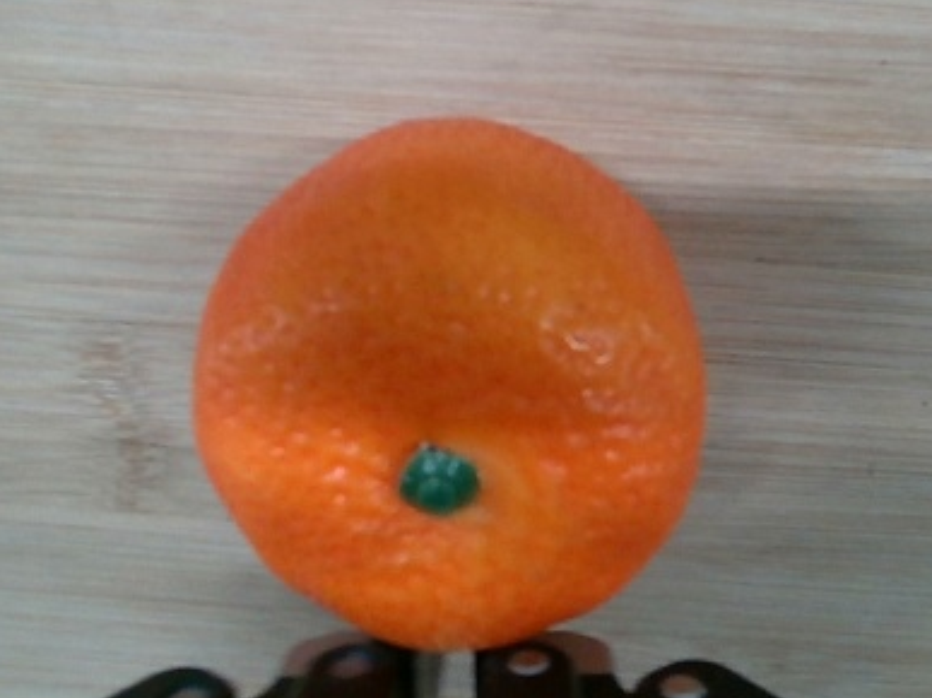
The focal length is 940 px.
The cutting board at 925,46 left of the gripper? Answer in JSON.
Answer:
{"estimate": false}
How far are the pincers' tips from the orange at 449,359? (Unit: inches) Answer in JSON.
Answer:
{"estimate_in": 3.2}
